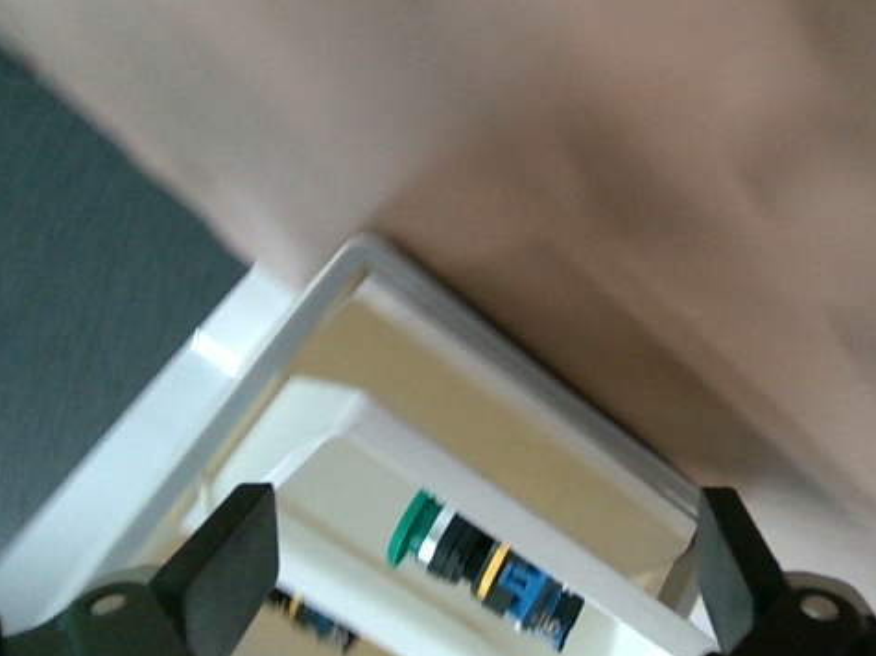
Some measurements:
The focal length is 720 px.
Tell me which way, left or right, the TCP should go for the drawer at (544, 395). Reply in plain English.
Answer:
Right, no doubt.
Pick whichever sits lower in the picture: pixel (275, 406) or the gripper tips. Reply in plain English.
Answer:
The gripper tips are lower in the picture.
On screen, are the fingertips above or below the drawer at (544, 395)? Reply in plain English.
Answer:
The fingertips appear below the drawer at (544, 395) in the picture.
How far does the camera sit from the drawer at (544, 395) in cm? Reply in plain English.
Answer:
I'd say 39.5 cm.
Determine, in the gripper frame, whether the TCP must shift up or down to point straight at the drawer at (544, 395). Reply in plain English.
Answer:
You'd move down.
